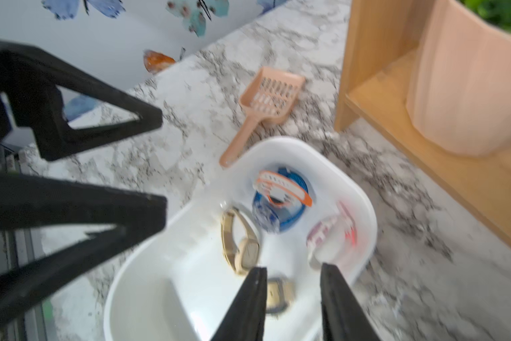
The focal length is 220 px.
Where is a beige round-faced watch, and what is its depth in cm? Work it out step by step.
Location: (242, 256)
Endpoints: (223, 249), (254, 232)
Apparent size = √((254 - 223)² + (249 - 232)²) = 35 px
Physical size ≈ 4.0 cm
Depth = focal length · physical size / apparent size = 220 · 4.0 / 35 = 25.1 cm
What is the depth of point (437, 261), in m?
0.250
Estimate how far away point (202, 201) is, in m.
0.247
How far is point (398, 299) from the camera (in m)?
0.235
